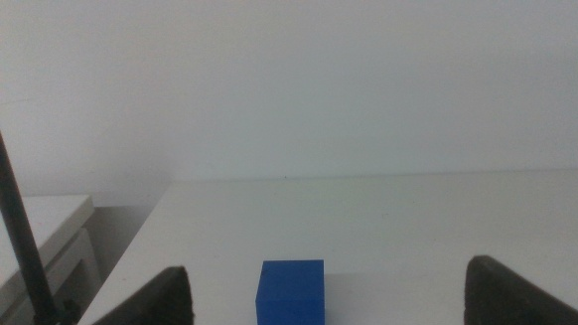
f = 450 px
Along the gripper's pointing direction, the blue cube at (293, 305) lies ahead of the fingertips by seventeen centimetres.
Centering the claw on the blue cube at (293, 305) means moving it two centimetres left and thirteen centimetres down.
